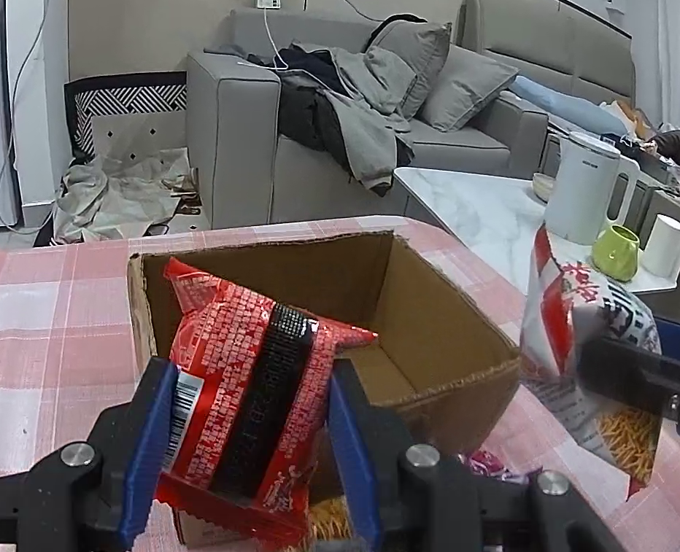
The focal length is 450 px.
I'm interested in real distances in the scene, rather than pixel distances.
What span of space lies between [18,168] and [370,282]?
5.916ft

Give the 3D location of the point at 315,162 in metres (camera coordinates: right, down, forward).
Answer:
(-0.084, -0.419, 1.631)

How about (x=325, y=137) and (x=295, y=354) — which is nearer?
(x=295, y=354)

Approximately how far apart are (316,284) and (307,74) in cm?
162.5

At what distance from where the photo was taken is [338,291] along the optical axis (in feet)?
1.53

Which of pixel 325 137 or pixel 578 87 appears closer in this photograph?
pixel 325 137

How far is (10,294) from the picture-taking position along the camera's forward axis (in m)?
0.47

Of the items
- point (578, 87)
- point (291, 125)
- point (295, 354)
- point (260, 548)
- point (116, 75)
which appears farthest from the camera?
point (578, 87)

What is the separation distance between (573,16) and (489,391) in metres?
4.10

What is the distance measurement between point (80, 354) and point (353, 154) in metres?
1.35

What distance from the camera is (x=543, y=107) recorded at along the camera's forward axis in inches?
101.86

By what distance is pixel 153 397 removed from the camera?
9.1cm

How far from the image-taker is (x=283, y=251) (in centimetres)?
40.2

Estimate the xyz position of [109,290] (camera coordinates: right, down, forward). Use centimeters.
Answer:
(-29.4, 2.1, 52.0)

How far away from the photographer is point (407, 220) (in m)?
0.85

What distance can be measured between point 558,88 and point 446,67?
1.49m

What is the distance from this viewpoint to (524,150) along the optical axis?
2318 millimetres

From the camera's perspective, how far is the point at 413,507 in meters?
0.07

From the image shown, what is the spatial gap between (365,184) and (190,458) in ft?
5.27

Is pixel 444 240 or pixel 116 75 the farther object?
pixel 116 75

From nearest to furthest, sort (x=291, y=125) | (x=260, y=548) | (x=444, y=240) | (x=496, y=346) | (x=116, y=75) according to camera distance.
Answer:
1. (x=260, y=548)
2. (x=496, y=346)
3. (x=444, y=240)
4. (x=291, y=125)
5. (x=116, y=75)

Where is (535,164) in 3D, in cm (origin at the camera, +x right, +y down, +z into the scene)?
(115.9, -61.8, 237.9)

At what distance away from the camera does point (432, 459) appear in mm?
78
